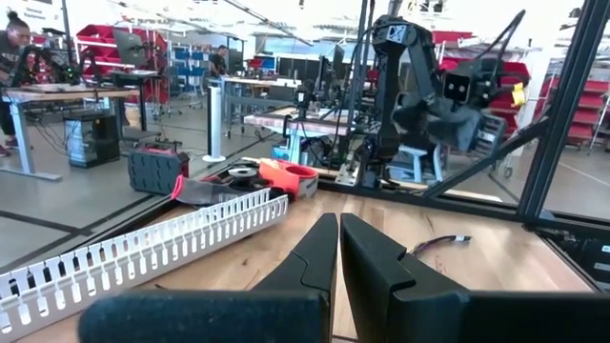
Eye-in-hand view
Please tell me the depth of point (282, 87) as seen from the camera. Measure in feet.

11.1

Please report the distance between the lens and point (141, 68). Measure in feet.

15.1

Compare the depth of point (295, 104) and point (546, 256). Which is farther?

point (295, 104)

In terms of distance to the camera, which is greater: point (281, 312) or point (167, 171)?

point (167, 171)

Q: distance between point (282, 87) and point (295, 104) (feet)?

2.7

